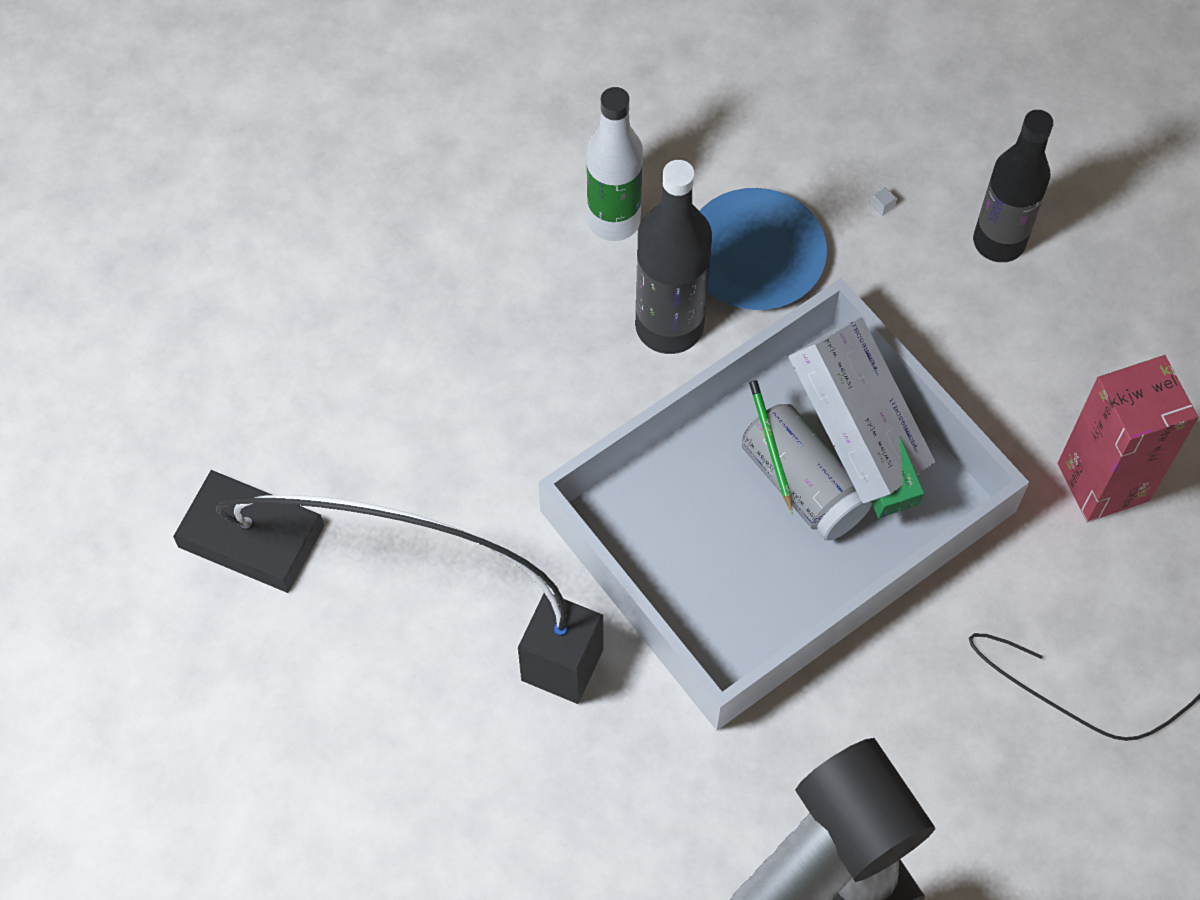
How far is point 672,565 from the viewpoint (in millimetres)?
2159

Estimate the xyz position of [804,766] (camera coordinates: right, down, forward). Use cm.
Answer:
(20.3, 31.5, 206.9)

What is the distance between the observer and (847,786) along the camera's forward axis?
5.049 ft

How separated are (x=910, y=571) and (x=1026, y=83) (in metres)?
0.667

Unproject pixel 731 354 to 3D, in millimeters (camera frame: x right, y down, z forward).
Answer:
(138, -100, 2184)

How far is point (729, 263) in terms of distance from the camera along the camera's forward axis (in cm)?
231.3

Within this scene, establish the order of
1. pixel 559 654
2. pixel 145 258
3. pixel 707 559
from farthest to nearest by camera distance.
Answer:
pixel 145 258, pixel 707 559, pixel 559 654

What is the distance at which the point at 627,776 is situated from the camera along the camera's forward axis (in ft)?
6.776

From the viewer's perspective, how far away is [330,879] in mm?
2021

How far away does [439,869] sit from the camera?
202.6 cm

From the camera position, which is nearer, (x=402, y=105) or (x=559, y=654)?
(x=559, y=654)

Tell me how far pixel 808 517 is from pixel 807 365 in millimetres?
159

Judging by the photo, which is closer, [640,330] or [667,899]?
[667,899]

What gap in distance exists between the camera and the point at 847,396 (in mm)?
2089

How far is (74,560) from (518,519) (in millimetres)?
463

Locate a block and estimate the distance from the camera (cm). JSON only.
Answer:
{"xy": [883, 201], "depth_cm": 232.9}

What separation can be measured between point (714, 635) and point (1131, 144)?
2.541ft

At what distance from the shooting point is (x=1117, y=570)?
215.9cm

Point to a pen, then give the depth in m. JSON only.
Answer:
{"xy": [771, 443], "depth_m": 2.144}
